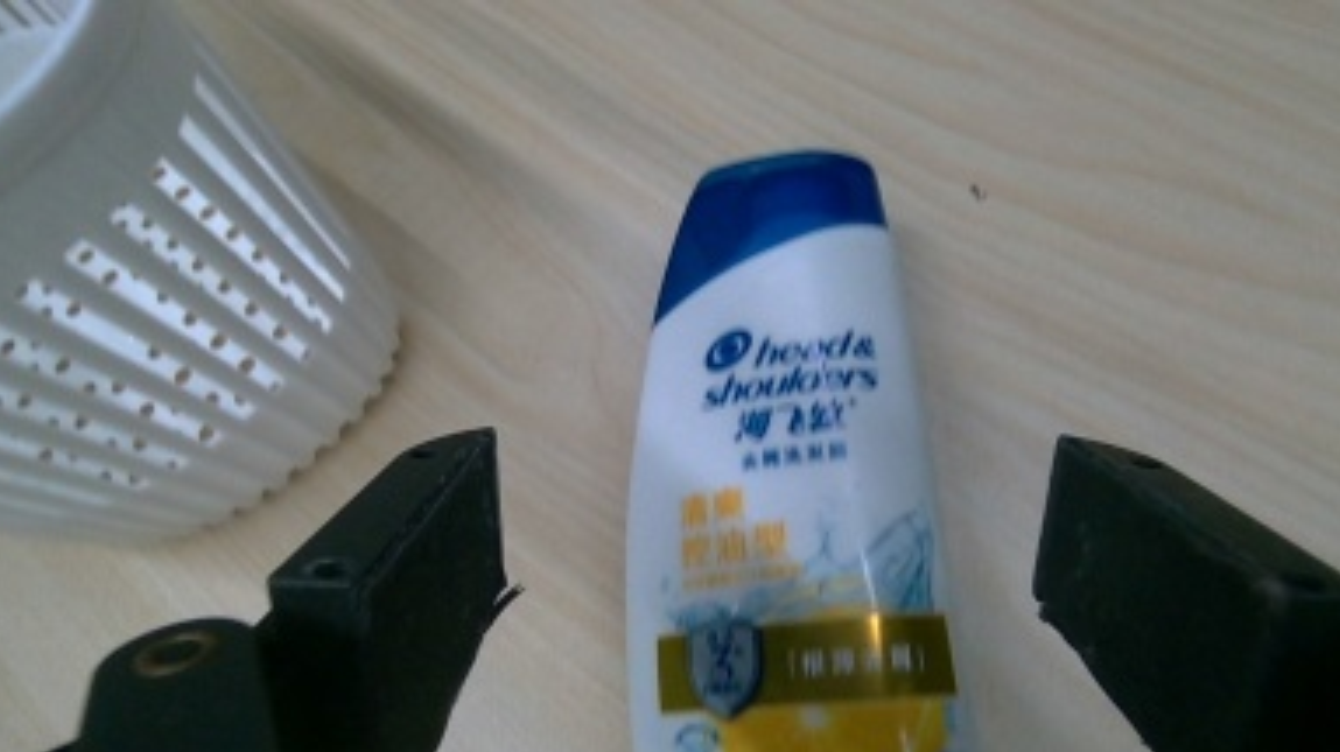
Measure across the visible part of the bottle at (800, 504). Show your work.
True size ≈ 5.5 cm
Opposite edges: (629, 524), (932, 490)
Size in pixels = √((932 − 629)² + (524 − 490)²) = 305 px
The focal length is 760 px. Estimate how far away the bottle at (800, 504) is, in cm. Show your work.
Depth = focal length × true size / size in pixels = 760 × 5.5 / 305 = 13.7 cm
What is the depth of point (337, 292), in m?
0.16
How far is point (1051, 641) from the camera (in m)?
0.15
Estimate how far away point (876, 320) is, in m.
0.15
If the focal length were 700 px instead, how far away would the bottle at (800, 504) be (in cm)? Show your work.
Depth = focal length × true size / size in pixels = 700 × 5.5 / 305 = 12.6 cm
